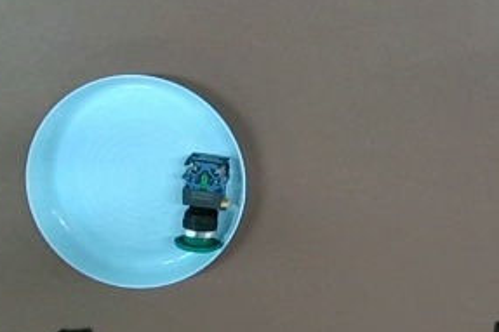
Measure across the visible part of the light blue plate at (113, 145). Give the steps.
Real size: about 18.3 cm
Edges: (136, 75), (136, 287)
Apparent size = 287 - 75 = 212 px
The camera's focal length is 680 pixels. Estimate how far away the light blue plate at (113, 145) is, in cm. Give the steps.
Distance from the camera = focal length * real size / apparent size = 680 * 18.3 / 212 = 58.7 cm
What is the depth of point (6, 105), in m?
0.575
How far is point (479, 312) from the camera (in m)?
0.602
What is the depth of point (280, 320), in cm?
60.1
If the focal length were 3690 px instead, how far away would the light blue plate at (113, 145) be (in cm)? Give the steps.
Distance from the camera = focal length * real size / apparent size = 3690 * 18.3 / 212 = 318.5 cm
